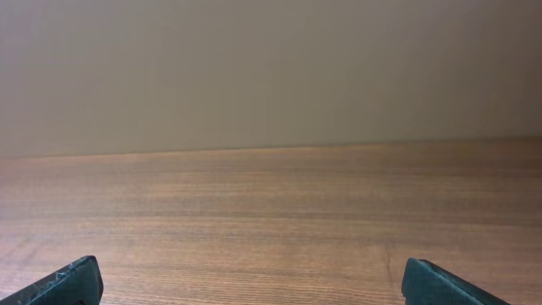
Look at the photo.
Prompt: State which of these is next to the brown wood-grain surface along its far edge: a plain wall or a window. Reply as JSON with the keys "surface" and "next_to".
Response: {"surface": "brown wood-grain surface", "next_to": "plain wall"}

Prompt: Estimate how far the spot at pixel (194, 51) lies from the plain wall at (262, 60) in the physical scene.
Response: 12.3 cm.

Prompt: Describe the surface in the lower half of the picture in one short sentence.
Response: It is a bare, brown surface with a wood-grain pattern.

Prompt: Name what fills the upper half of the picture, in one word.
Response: Wall

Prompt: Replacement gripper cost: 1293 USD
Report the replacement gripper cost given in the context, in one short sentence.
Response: The replacement gripper costs 1293 USD.

